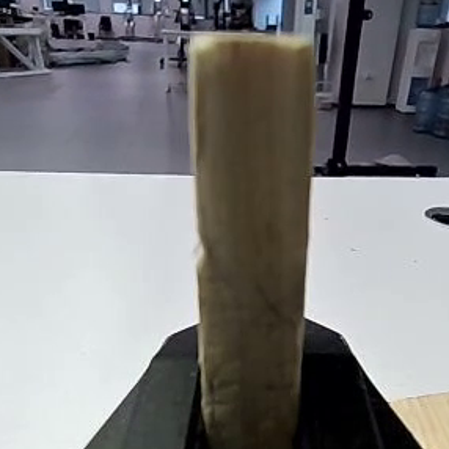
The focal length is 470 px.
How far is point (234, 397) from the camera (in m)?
0.06
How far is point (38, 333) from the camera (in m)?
0.25
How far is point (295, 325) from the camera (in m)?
0.06
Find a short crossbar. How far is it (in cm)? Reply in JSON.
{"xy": [255, 244], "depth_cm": 5.6}
